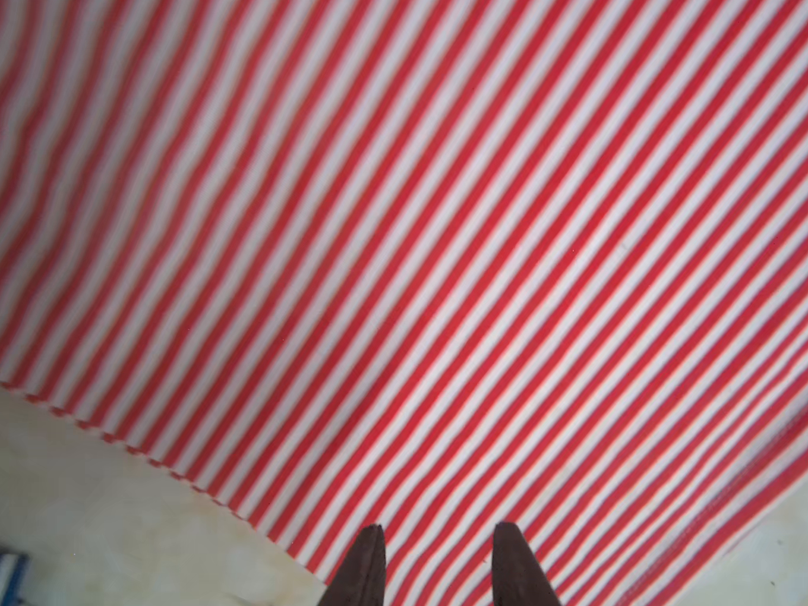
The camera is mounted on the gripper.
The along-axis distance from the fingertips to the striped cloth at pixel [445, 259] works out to 7 cm.
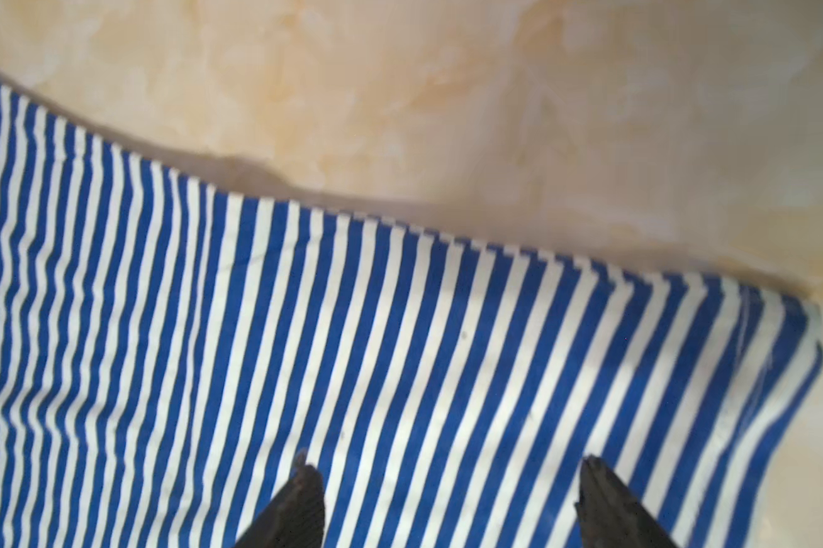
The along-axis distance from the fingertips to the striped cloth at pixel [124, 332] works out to 7 cm.
